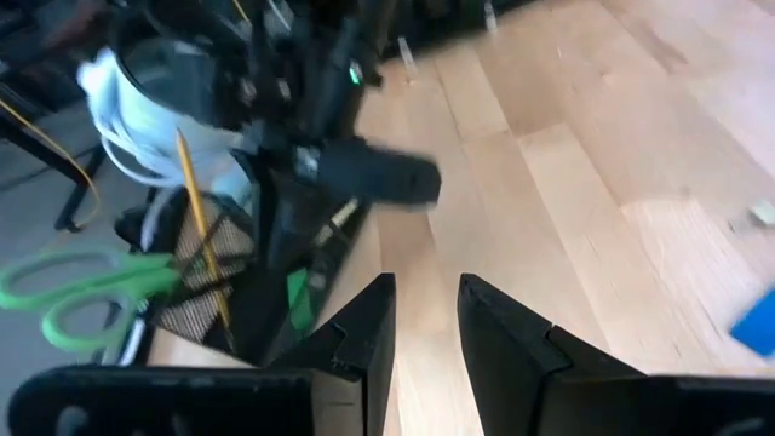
- To aim at the green-handled scissors seen at x=73, y=297, must I shift up or down in what my camera sees? Format: JSON
- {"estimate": "down"}
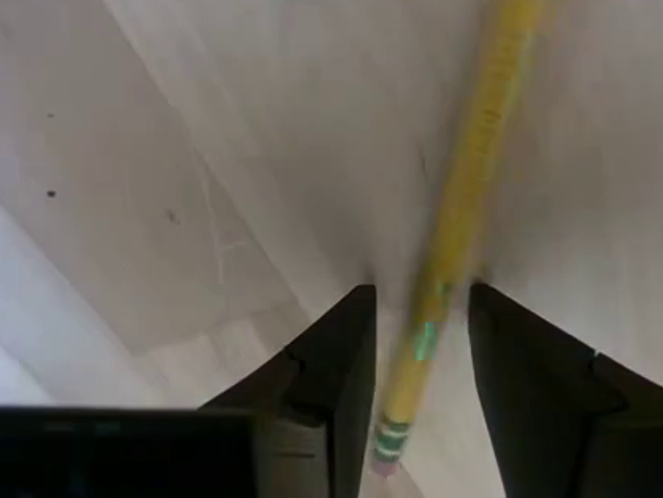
- To aim at the yellow pencil, must I shift up or down in what my camera sees? Format: JSON
- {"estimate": "up"}
